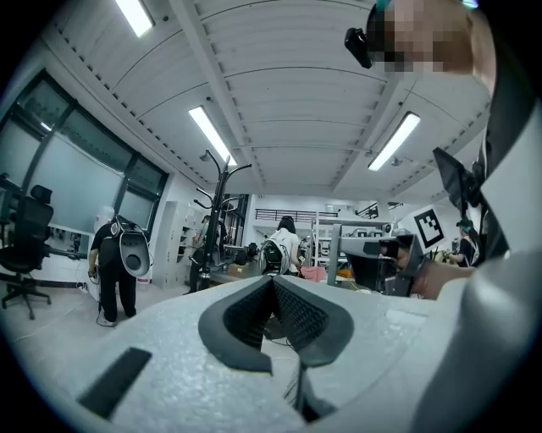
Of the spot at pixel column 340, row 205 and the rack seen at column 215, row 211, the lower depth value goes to the rack seen at column 215, row 211.
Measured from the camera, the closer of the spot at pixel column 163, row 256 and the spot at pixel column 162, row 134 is the spot at pixel column 162, row 134.
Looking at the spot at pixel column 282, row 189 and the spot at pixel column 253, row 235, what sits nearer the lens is the spot at pixel column 282, row 189.
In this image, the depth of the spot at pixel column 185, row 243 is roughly 2.74 m.
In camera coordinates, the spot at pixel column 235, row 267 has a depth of 3.35 m.
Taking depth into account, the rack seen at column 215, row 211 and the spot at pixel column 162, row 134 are 2.60 m apart.
